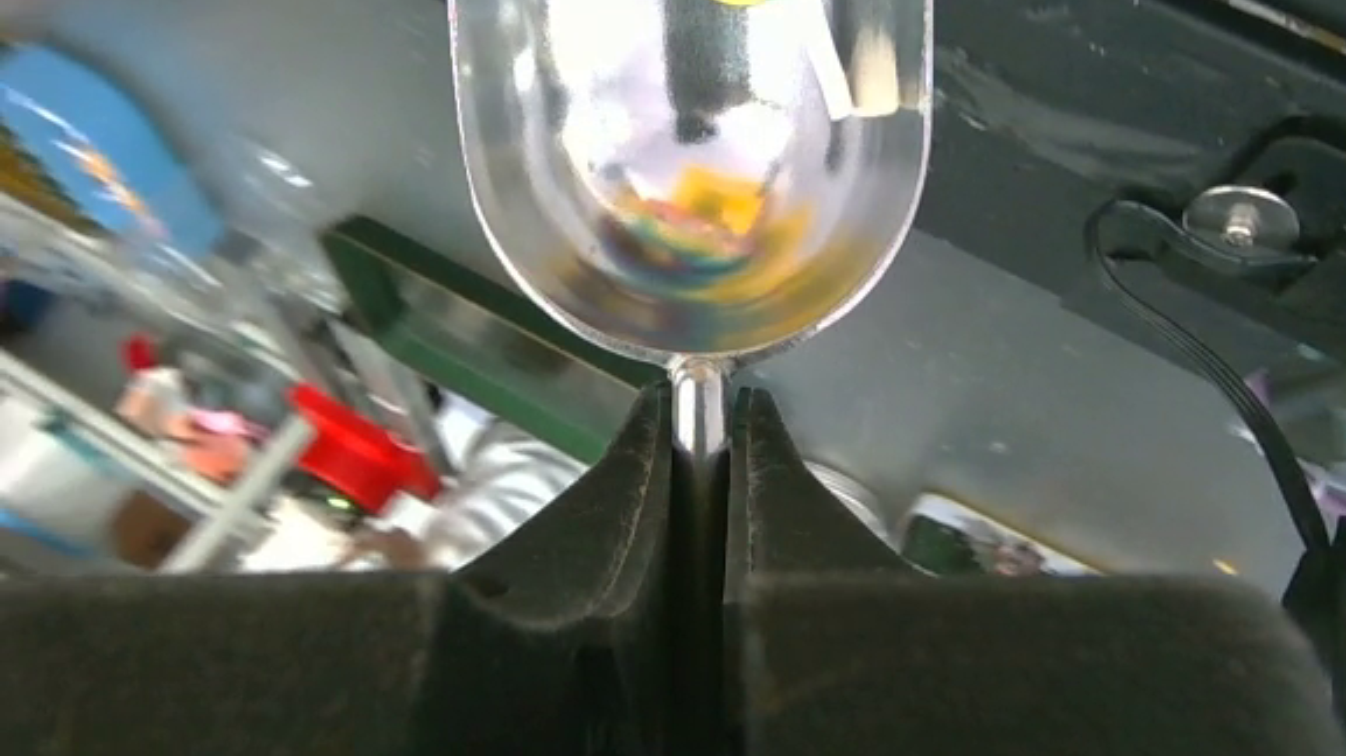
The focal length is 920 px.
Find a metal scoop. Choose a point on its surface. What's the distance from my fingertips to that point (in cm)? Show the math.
Where the fingertips would meet: at (715, 401), depth ≈ 14.9 cm
Metal scoop: at (670, 192), depth ≈ 12.3 cm
Ahead = object depth - fingertip depth = 12.3 - 14.9 = -2.6 cm
Right of the fingertips ≈ -0.5 cm
Down from the fingertips ≈ -3.1 cm
Total distance = √(ahead² + right² + down²) = √((-2.6)² + (-0.5)² + (-3.1)²) = 4.1 cm
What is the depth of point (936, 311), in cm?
37.1
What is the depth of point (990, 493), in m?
0.477
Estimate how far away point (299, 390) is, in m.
0.930
